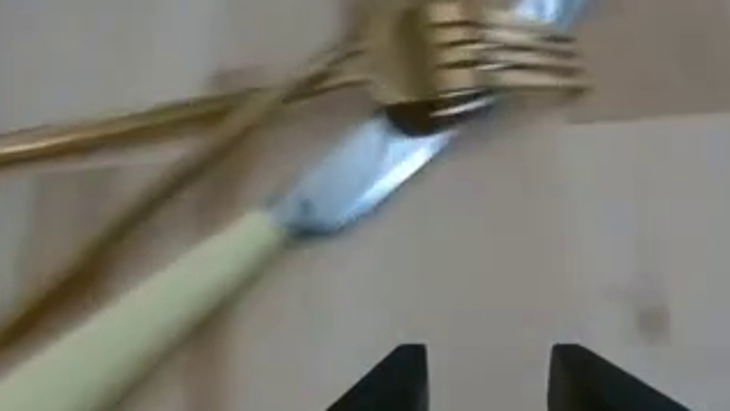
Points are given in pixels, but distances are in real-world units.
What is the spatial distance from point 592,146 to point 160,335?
0.105 meters

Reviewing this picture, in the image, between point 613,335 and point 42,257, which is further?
point 42,257

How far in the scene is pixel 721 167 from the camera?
0.163 metres

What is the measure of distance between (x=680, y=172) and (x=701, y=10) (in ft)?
0.155

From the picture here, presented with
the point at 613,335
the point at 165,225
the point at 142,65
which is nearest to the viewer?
the point at 613,335

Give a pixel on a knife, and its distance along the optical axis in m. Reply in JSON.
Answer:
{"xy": [172, 301], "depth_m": 0.162}

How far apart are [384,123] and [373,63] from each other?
15 millimetres

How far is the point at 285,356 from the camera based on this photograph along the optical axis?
0.523 feet

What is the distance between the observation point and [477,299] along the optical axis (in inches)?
6.23

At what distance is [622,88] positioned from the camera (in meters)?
0.176

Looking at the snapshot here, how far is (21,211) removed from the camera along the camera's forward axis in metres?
0.188

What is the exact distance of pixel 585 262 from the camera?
0.518 ft

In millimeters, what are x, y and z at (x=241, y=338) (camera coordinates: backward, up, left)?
(-163, -29, 26)

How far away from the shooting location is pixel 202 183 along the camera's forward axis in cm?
18.3

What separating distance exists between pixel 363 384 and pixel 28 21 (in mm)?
174

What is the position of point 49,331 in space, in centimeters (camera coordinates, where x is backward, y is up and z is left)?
(-17.1, -2.8, 7.0)

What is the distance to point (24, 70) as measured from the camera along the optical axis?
20.9 cm

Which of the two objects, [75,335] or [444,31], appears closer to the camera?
[75,335]
